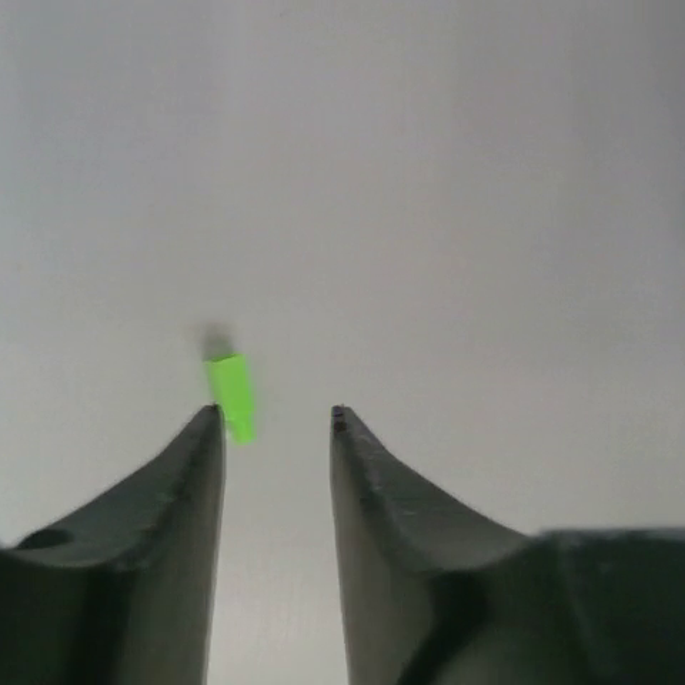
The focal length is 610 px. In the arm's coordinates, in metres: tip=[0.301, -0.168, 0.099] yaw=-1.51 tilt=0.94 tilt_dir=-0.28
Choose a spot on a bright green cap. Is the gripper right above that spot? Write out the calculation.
Bright green cap: pixel (227, 370)
Where the gripper would land: (170, 385)
Offset right in the picture ≈ 0.020 m
Offset up in the picture ≈ 0.007 m
Picture right, in the arm's axes = (cos(yaw), sin(yaw)) = (cos(-1.51), sin(-1.51)) = (0.061, -0.998)
Picture up, in the arm's axes = (-sin(yaw), cos(yaw)) = (0.998, 0.061)
Move = offset right × picture right + offset up × picture up = 0.020 × (0.061, -0.998) + 0.007 × (0.998, 0.061) = (0.008, -0.020) m
Target = tip + move = (0.301, -0.168) + (0.008, -0.020) = (0.309, -0.188) m
Length of the move = √(0.008² + (-0.020)²) = 0.022 m
Lined up (within 0.02 m)? 0.022 ≥ 0.02, so no
